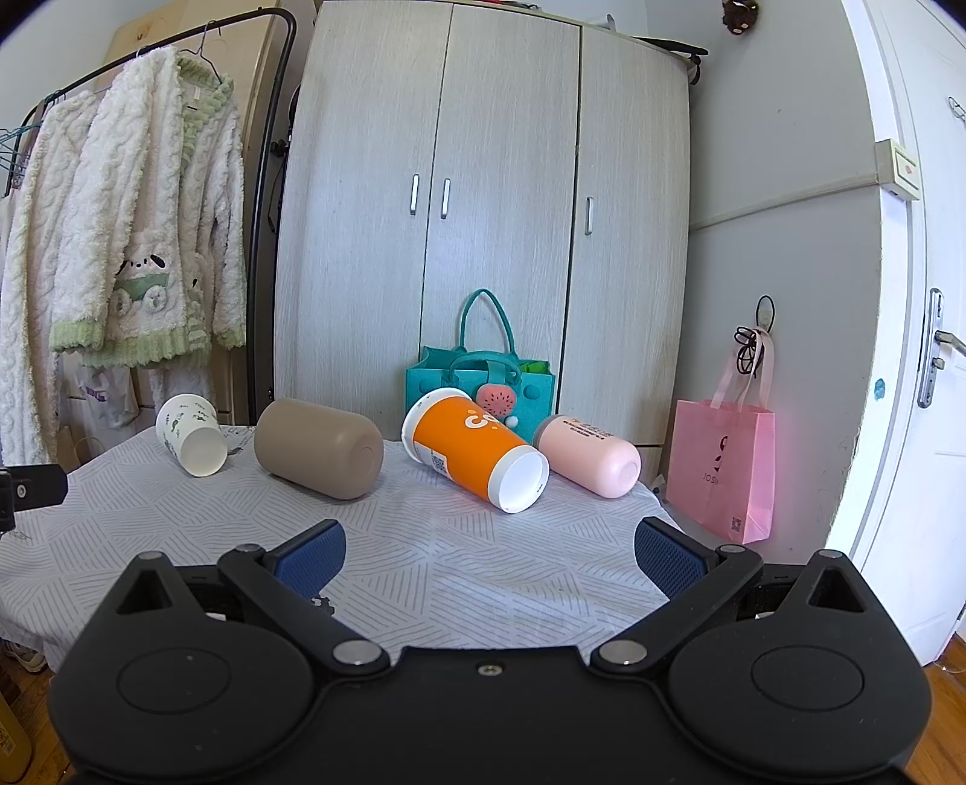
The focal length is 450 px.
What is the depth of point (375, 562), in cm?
29.0
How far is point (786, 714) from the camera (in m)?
0.037
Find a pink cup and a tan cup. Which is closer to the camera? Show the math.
Pink cup: pixel (589, 456), depth ≈ 42.8 cm
Tan cup: pixel (319, 447), depth ≈ 35.7 cm
Depths: 35.7 < 42.8
Closer to the camera: tan cup
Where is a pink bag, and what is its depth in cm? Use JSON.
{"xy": [722, 468], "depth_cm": 85.6}
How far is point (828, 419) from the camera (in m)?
0.636
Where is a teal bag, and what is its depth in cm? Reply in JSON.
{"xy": [480, 378], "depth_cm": 88.0}
